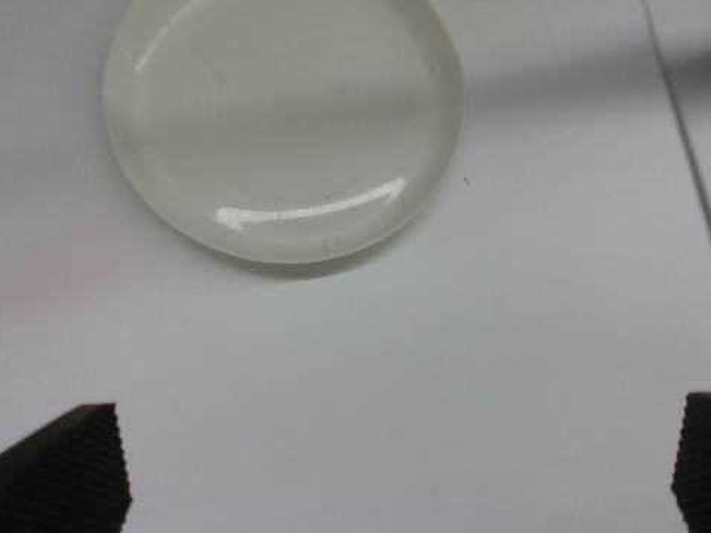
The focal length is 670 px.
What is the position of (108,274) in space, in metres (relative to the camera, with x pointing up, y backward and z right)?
(-0.004, -0.347, -0.125)

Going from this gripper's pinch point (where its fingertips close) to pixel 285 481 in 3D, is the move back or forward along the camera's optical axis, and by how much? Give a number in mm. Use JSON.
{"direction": "forward", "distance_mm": 210}

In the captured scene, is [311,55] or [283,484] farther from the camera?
[311,55]

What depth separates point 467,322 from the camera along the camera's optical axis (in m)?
0.351

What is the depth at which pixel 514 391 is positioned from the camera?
1.136 feet

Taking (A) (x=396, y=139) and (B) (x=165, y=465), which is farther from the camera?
(A) (x=396, y=139)

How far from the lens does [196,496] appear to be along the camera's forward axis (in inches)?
12.78

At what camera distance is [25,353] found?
33.6cm

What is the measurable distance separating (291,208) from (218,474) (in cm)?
13.8

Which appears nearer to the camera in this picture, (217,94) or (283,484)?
(283,484)

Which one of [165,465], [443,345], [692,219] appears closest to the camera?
[165,465]

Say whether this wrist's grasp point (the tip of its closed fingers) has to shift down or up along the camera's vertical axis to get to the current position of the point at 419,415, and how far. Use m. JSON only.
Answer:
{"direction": "down", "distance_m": 0.044}

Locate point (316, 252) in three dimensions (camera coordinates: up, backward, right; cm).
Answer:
(0.7, -34.7, -2.0)

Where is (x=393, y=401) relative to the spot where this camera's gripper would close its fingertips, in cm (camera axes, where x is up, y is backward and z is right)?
(-3.8, -22.2, 0.8)

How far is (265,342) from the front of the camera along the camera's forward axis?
0.341 m

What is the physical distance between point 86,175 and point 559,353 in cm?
26.6

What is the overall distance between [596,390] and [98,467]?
11.68 inches

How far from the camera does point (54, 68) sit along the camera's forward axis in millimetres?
373

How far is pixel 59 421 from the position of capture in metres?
0.105

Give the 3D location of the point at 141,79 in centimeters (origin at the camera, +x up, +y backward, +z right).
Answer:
(10.0, -36.3, -11.4)

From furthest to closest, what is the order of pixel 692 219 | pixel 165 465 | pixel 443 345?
1. pixel 692 219
2. pixel 443 345
3. pixel 165 465

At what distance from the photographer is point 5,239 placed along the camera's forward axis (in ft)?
1.149

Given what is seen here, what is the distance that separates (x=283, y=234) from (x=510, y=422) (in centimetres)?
15.3

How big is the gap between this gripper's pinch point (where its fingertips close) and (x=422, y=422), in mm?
227

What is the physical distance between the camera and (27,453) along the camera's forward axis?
9.4 centimetres

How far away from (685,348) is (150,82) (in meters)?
0.322

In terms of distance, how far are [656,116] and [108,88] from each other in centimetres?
30.6
